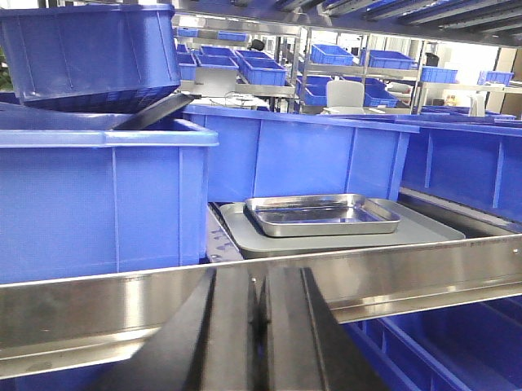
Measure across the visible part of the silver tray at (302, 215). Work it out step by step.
True size ≈ 24.1 cm
Edges: (252, 218), (392, 212)
Apparent size = √((392 − 252)² + (218 − 212)²) = 140 px
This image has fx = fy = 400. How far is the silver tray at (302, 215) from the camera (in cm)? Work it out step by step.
Depth = focal length × true size ÷ apparent size = 400 × 24.1 ÷ 140 = 68.9 cm
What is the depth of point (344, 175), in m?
0.830
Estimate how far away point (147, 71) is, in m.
0.934
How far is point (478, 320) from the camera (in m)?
1.156
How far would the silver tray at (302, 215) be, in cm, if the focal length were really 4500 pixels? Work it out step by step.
Depth = focal length × true size ÷ apparent size = 4500 × 24.1 ÷ 140 = 774.6 cm
